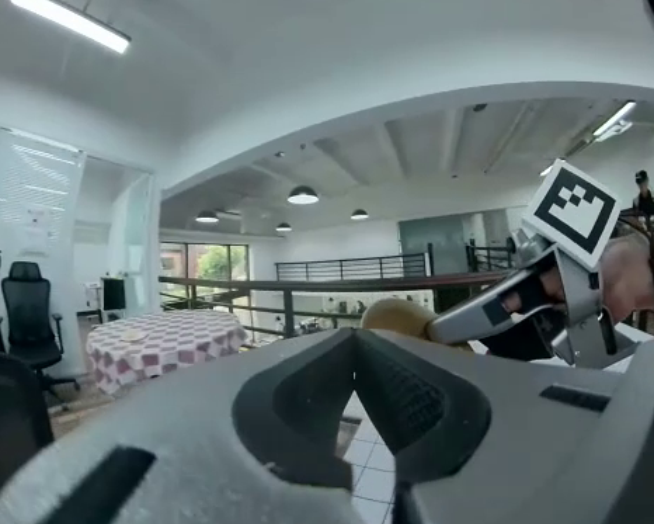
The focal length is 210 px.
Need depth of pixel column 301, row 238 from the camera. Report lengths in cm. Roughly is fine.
770
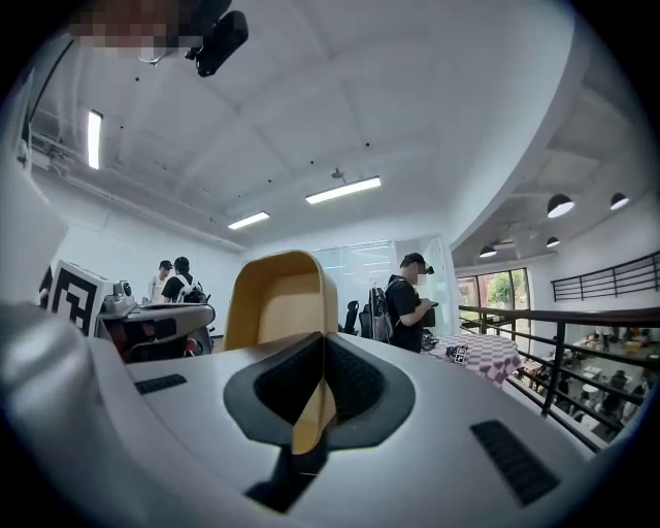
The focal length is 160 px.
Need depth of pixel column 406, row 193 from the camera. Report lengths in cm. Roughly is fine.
298
